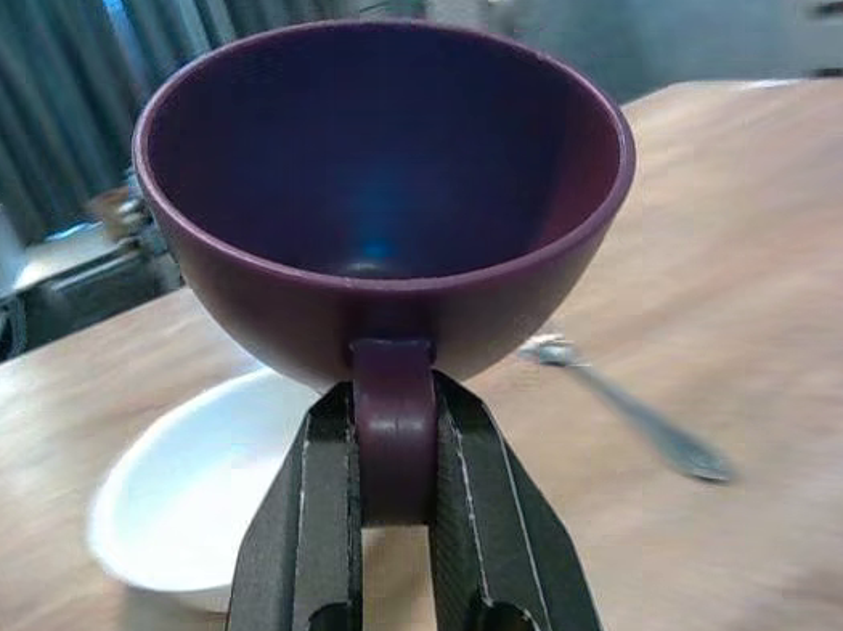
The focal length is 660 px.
**Question:** Width across the handle near (x=392, y=378), please. Answer in centimeters. Reply in plain English.
**Answer:** Roughly 1.1 cm.

**Question:** So how long's the handle near (x=392, y=378), in centimeters? Reply in plain English.
**Answer:** Approximately 2.7 cm.

**Question:** Quick one: depth of the purple cup, in centimeters? Reply in plain English.
**Answer:** 17.2 cm.

